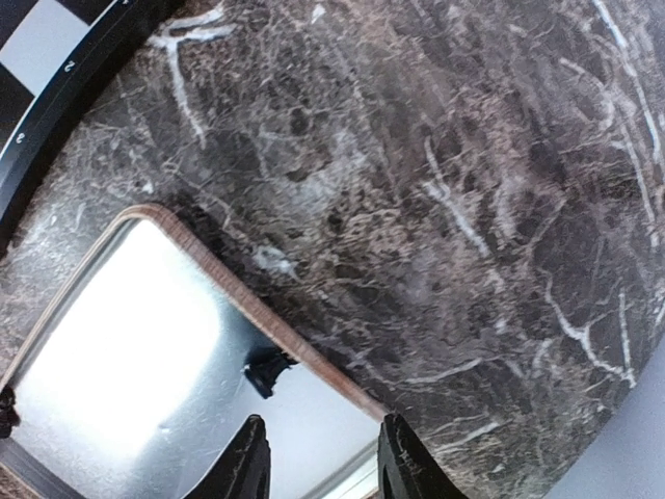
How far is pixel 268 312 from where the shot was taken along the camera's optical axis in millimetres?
139

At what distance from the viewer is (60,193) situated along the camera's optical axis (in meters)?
0.114

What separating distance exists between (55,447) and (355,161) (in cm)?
20.3

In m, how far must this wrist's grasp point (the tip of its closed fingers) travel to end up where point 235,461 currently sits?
0.032

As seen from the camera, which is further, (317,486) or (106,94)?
(317,486)

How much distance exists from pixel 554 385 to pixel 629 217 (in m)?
0.122

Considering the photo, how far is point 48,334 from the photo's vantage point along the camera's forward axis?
0.395 feet

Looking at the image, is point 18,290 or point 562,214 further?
point 562,214

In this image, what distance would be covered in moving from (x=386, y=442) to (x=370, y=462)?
0.099 meters

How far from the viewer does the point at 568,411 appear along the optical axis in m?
0.193

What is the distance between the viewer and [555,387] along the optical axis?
184 millimetres

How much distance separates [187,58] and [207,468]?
0.596ft

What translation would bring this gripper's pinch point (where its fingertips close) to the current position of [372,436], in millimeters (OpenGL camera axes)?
(24, -40, -65)

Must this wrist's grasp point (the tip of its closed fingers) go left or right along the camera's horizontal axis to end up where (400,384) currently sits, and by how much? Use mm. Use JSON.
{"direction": "right", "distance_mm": 36}

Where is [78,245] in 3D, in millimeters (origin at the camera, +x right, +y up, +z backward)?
(-97, 2, -119)

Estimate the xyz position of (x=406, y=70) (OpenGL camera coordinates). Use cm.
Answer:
(3.5, 7.5, -13.3)

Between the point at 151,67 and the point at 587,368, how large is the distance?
300 millimetres

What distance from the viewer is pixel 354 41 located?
0.127 meters

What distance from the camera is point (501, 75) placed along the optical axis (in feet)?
0.465

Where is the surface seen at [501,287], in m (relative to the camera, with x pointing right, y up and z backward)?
(0.088, -0.018, -0.160)

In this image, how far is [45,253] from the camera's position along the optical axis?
0.116 meters

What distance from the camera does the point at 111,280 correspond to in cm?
12.4

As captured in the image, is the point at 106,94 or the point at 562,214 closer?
the point at 106,94

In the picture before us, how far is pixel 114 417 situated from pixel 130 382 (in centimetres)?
2.3

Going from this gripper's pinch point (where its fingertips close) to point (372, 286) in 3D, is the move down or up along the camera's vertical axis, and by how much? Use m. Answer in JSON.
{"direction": "up", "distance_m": 0.037}
